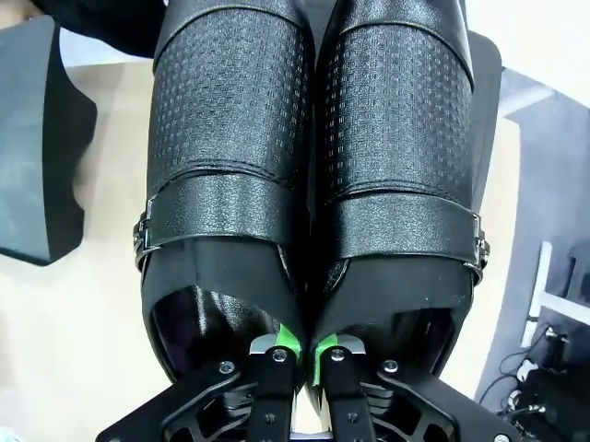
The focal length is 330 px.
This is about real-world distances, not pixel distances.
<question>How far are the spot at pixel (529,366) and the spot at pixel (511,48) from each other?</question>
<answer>57.7 inches.</answer>
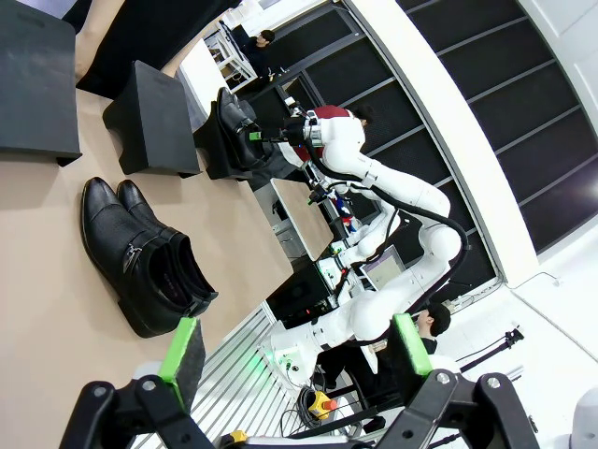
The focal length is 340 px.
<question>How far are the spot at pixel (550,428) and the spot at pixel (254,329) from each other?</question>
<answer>91.2 inches.</answer>
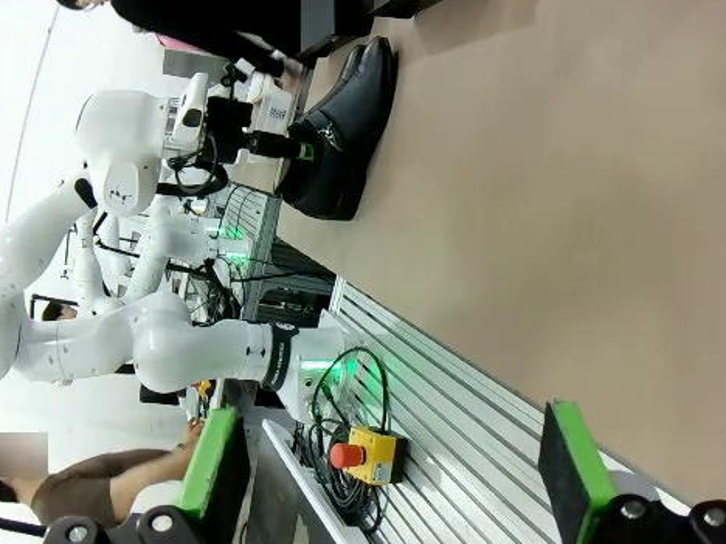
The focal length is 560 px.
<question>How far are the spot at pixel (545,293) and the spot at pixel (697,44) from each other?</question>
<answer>8.4 inches.</answer>
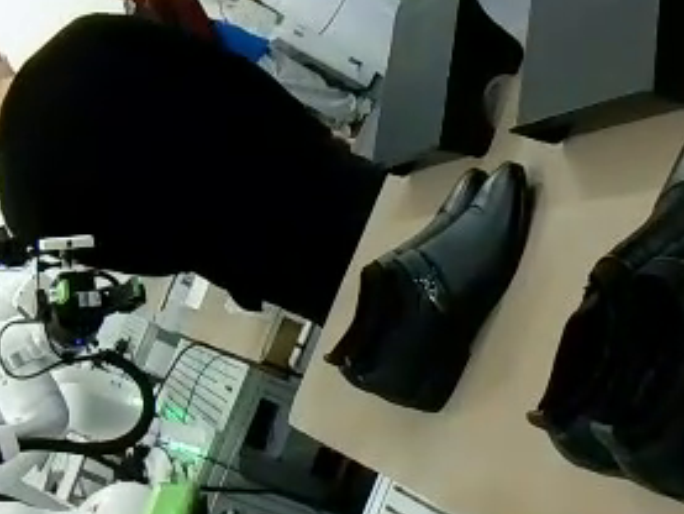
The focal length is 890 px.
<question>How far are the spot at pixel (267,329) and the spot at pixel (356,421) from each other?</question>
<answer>47.1 inches.</answer>
